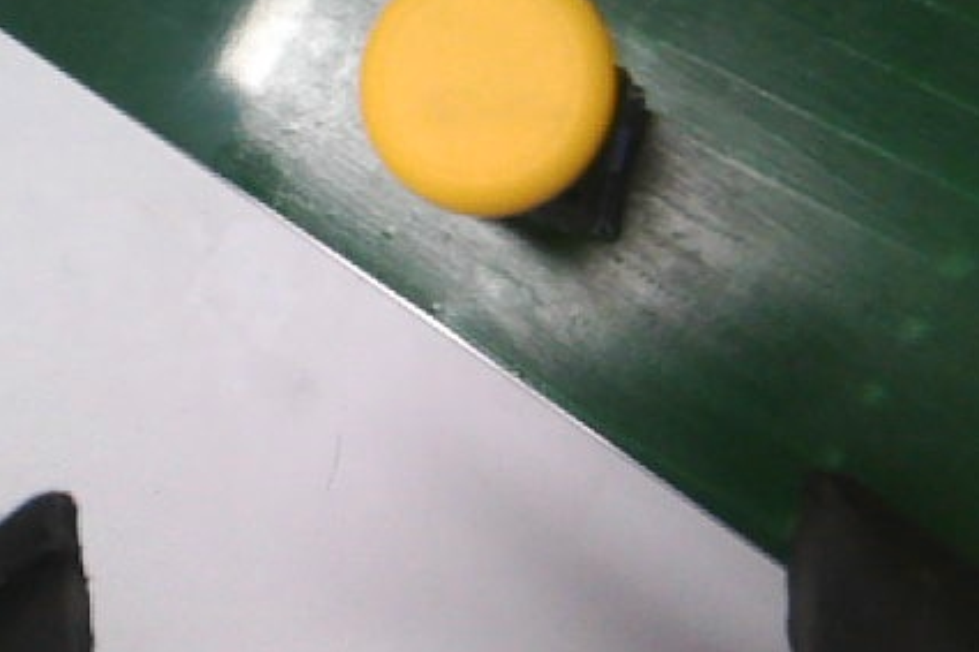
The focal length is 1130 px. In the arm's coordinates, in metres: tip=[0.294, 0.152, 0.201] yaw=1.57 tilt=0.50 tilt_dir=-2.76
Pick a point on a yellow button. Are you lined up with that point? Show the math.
Yellow button: at (489, 91)
Where the gripper would land: (601, 450)
Error right in the image ≈ -0.002 m
Error up in the image ≈ 0.060 m
Image right, in the arm's axes = (cos(yaw), sin(yaw)) = (cos(1.57), sin(1.57)) = (0.001, 1.000)
Image up, in the arm's axes = (-sin(yaw), cos(yaw)) = (-1.000, 0.001)
Move = error right × image right + error up × image up = -0.002 × (0.001, 1.000) + 0.060 × (-1.000, 0.001) = (-0.060, -0.002) m
Goal = tip + move = (0.294, 0.152) + (-0.060, -0.002) = (0.234, 0.150) m
Distance to move = √((-0.060)² + (-0.002)²) = 0.060 m
Lined up (within 0.02 m)? 0.060 ≥ 0.02, so no
